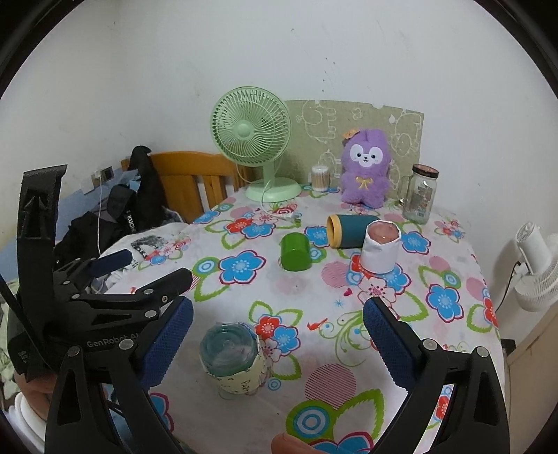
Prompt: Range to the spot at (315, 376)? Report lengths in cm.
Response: 21.3 centimeters

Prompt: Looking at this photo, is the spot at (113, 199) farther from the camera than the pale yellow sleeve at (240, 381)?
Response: yes

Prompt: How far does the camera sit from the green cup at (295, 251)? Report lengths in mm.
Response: 346 millimeters

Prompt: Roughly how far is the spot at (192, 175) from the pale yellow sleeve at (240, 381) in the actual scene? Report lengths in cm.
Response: 89.5 centimeters

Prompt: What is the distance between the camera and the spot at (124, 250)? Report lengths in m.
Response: 0.193 meters

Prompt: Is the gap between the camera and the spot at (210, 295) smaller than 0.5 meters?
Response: yes

